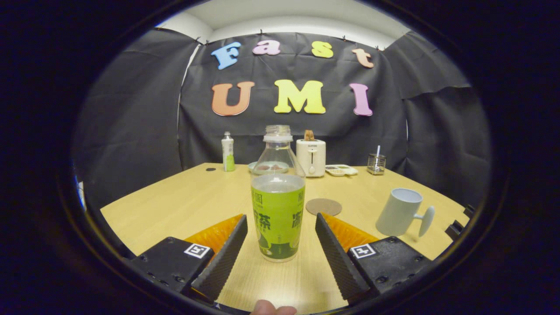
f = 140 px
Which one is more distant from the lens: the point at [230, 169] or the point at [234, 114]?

I think the point at [234, 114].

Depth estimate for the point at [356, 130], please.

876 millimeters from the camera.

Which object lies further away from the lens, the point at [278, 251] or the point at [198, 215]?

Looks like the point at [198, 215].

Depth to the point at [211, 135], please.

About 856 millimeters.

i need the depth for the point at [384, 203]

325 millimeters, roughly.

